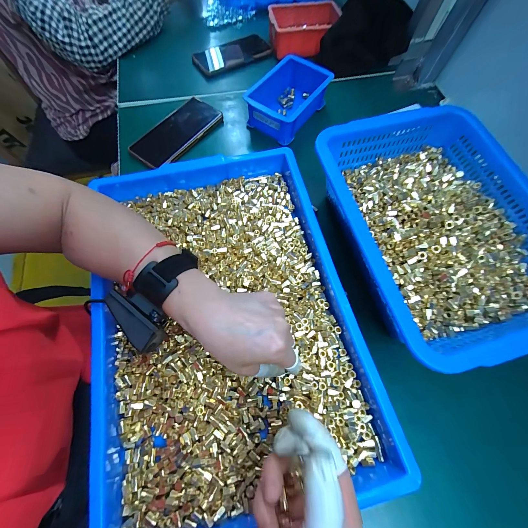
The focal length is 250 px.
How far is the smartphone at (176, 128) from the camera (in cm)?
43.4
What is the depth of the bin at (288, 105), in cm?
44.4
